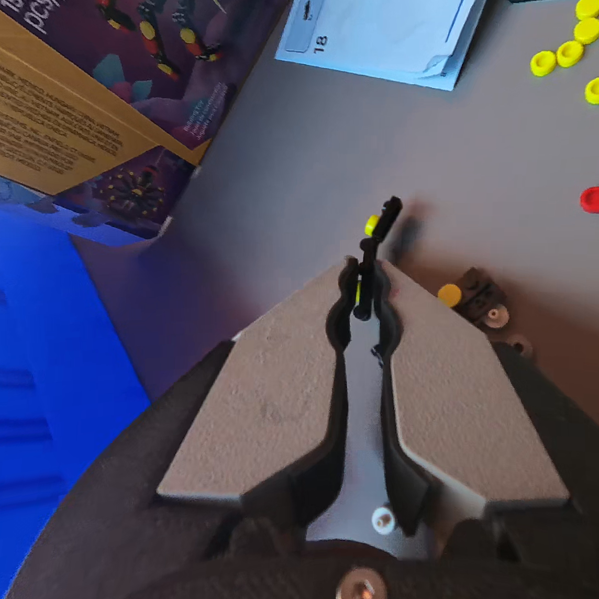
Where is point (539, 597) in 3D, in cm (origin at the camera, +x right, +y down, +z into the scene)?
(2.9, 3.5, 4.5)

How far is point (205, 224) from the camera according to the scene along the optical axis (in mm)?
222

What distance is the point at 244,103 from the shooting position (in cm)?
22.5

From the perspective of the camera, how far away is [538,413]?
71 mm

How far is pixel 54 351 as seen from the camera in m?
0.197

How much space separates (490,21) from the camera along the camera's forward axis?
5.98 inches

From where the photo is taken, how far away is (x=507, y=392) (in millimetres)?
76

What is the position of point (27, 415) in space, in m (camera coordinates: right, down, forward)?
(-0.089, 0.040, 0.162)

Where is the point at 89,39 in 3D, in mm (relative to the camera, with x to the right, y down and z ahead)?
(-77, -101, 180)

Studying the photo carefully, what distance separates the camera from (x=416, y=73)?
0.160 meters

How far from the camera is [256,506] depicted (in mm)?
66

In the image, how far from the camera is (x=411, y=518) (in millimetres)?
73
